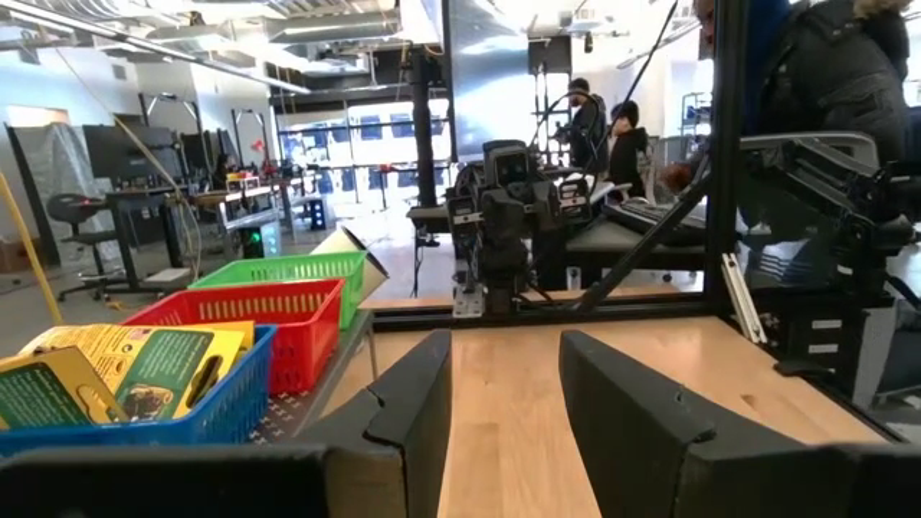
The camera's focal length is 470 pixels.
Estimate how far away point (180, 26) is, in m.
4.729
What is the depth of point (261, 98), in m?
5.130
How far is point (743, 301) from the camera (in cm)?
70.6
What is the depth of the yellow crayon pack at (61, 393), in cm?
22.9
